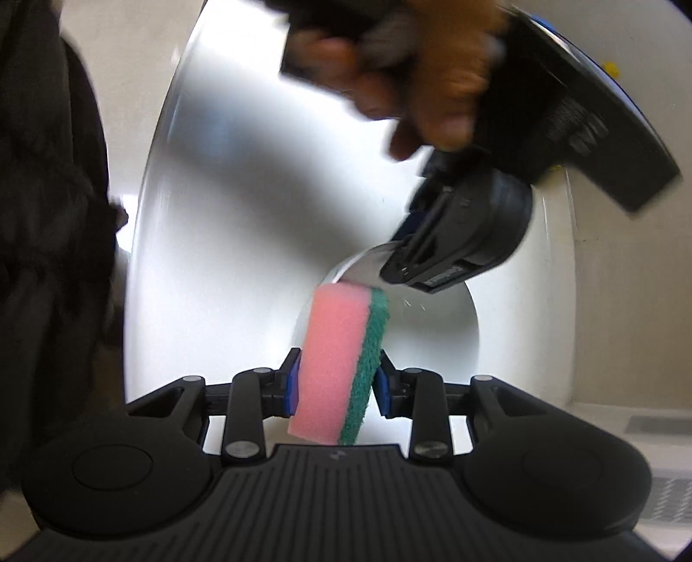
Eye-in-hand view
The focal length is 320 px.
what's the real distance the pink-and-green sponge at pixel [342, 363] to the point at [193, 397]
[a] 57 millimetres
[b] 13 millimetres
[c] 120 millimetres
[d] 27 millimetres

[a] 57 millimetres

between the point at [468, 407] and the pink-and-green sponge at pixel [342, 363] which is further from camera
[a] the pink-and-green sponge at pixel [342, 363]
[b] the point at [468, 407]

[a] the pink-and-green sponge at pixel [342, 363]

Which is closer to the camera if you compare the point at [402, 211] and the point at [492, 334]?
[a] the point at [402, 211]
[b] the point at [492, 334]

[a] the point at [402, 211]

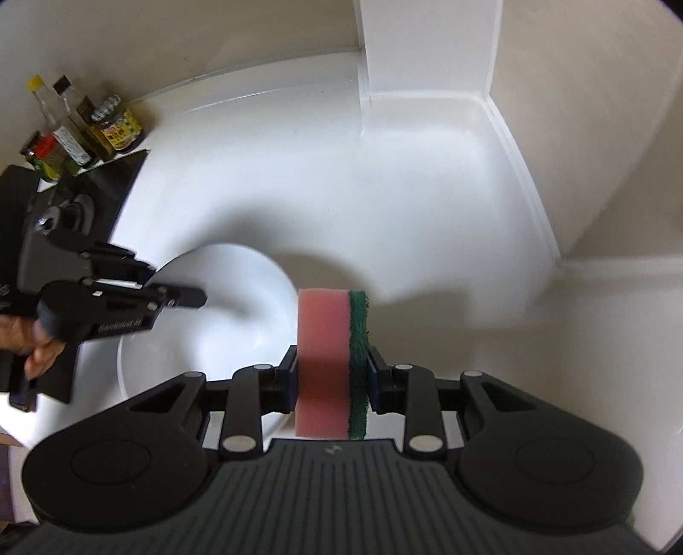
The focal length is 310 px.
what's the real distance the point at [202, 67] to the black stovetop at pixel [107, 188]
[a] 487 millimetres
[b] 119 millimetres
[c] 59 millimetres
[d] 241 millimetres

[d] 241 millimetres

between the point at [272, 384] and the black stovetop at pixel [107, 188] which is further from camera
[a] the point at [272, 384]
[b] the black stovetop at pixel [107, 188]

[b] the black stovetop at pixel [107, 188]

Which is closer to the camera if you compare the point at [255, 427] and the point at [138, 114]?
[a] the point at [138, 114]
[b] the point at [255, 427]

[b] the point at [255, 427]

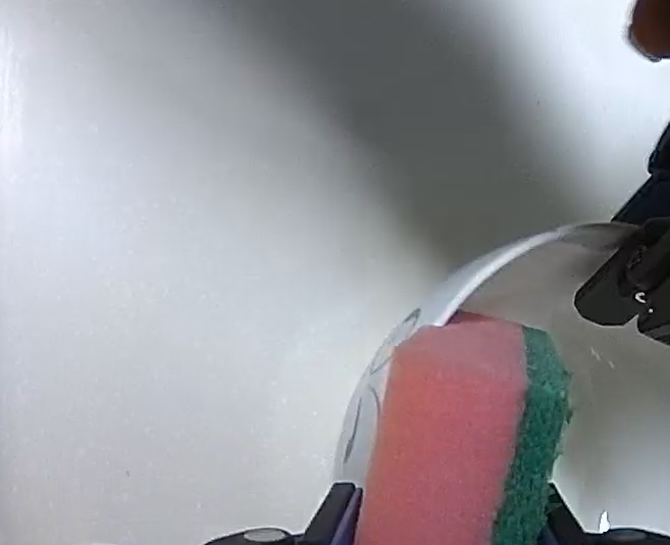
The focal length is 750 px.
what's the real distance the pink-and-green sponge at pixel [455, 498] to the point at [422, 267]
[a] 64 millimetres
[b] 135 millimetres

[b] 135 millimetres

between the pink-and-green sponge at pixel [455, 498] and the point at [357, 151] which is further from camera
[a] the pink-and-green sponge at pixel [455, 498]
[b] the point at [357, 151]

[b] the point at [357, 151]

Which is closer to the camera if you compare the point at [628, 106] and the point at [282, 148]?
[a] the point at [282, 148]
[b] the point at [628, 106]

[a] the point at [282, 148]

